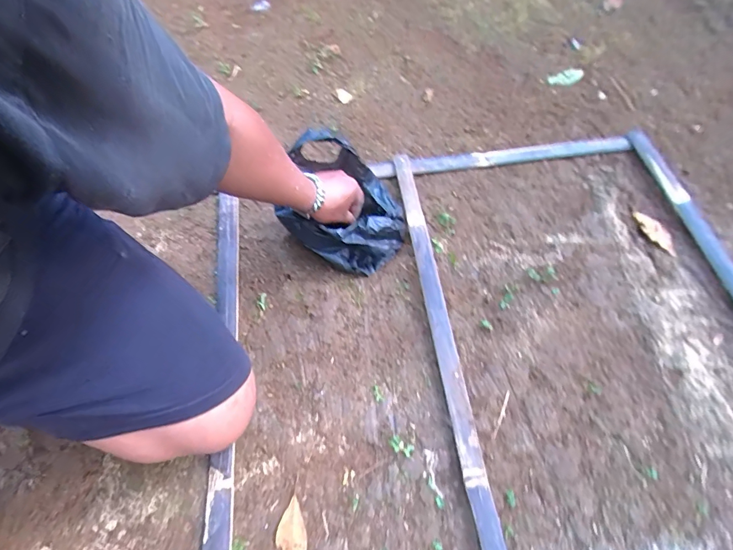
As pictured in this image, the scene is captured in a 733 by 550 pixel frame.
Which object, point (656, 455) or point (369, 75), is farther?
point (369, 75)

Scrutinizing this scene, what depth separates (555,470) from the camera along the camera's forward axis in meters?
0.52

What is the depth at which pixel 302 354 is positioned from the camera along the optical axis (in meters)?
0.61

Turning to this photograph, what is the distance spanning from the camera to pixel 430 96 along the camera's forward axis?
888 millimetres

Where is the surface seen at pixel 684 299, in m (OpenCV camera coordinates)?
(0.499, 0.039, 0.626)

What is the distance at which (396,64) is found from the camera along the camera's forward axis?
0.96 meters

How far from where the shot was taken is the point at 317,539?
0.49m

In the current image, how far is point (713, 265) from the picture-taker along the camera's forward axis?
65.2 cm

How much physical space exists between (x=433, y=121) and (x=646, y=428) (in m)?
0.67

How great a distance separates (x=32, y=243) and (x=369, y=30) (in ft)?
3.20

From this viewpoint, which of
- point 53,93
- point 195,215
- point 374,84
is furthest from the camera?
point 374,84

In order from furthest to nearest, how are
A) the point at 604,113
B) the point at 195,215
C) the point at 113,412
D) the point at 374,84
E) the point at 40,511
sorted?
the point at 374,84
the point at 604,113
the point at 195,215
the point at 40,511
the point at 113,412

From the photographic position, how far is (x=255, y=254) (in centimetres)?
70.0

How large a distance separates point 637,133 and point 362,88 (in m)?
0.57

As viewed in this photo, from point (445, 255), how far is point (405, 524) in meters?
0.41

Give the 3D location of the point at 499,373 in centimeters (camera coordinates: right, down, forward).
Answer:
(19.5, 14.4, 58.5)

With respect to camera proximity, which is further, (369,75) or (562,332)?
(369,75)

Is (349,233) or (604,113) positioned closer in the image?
(349,233)

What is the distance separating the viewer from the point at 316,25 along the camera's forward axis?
1032mm

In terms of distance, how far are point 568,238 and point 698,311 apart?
0.21 metres

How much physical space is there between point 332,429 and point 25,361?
1.158 feet

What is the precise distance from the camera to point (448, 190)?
0.76 metres

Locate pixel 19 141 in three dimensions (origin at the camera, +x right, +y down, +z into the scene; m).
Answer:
(-0.142, -0.055, 0.164)
